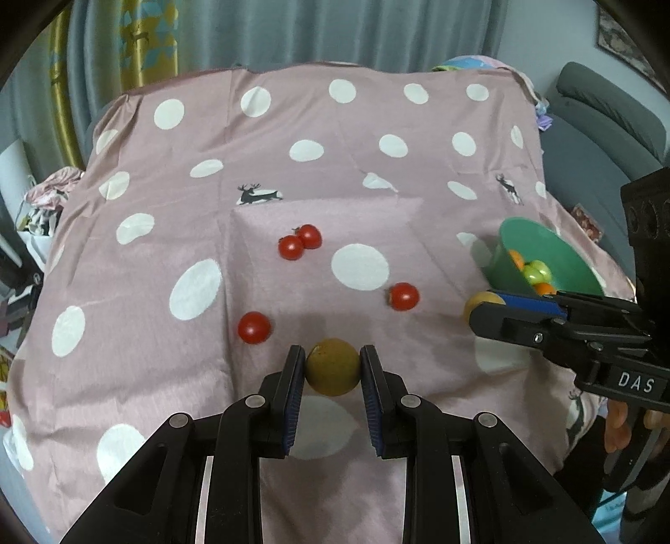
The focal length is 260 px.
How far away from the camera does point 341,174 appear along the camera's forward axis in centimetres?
42.3

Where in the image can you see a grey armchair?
[602,125]

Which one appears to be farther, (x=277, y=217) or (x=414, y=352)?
(x=277, y=217)

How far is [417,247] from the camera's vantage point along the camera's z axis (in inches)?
12.25

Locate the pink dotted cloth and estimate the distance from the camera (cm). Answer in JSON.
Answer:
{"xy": [210, 234], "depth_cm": 27.9}

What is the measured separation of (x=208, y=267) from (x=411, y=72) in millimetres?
698

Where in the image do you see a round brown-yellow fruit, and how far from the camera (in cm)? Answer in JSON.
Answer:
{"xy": [333, 367], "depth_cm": 10.6}

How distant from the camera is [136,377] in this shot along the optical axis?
0.174m

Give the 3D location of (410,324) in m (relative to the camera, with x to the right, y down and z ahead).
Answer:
(0.078, 0.039, 0.250)

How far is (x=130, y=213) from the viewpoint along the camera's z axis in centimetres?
31.4

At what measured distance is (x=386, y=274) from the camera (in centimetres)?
29.2

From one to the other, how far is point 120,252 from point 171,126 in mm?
308

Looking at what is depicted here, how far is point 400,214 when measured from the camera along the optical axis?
0.341 m

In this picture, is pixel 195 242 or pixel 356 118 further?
pixel 356 118

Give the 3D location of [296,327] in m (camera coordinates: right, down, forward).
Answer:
(-0.034, 0.040, 0.239)

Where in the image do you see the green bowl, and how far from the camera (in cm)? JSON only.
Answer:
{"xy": [540, 246], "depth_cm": 29.8}

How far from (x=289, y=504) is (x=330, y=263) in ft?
0.806

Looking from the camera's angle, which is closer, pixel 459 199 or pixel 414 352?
pixel 414 352

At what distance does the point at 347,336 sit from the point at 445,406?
11.0 cm

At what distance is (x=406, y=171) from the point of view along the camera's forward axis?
46.8 cm

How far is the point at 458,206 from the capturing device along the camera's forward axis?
0.410 metres
